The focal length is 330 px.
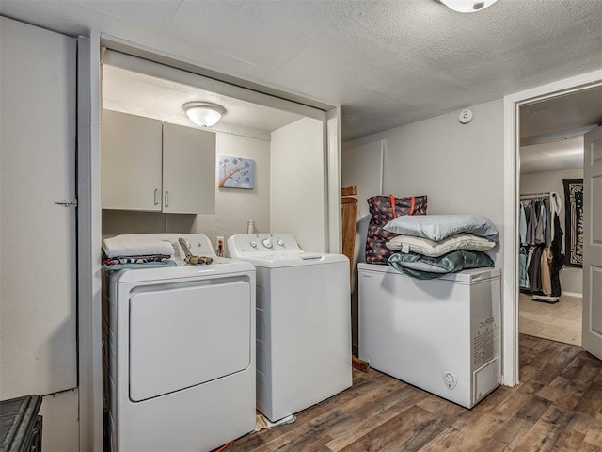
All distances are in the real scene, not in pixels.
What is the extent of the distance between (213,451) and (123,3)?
7.07 feet

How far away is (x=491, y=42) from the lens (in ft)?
5.51

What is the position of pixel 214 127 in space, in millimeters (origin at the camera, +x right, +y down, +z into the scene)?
(-718, -819, 2721)

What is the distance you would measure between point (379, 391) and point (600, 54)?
2.42 meters

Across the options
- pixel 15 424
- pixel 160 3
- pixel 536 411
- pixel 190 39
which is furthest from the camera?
pixel 536 411

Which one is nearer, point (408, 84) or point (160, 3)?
point (160, 3)

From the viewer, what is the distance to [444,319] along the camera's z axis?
217 cm

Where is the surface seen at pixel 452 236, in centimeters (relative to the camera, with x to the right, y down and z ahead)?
(102, 7, 219)

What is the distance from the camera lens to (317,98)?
2.45 metres

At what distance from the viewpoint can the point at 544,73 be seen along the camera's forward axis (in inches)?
79.8

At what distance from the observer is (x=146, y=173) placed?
213 cm

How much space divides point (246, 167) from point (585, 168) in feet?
10.1

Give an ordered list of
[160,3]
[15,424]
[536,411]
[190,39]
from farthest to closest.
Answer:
[536,411], [190,39], [160,3], [15,424]

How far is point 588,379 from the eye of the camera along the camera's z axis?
2463mm

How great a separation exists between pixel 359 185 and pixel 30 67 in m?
2.76

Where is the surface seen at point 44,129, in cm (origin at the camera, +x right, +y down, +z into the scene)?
(-124, -47, 158)

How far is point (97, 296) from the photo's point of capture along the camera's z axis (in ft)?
5.29

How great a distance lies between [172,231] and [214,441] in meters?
1.47

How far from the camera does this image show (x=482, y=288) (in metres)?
2.17

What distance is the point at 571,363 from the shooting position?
2.74 m

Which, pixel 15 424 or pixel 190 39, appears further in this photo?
pixel 190 39

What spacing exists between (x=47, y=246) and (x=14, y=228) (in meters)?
0.15

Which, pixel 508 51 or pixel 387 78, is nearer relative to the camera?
pixel 508 51
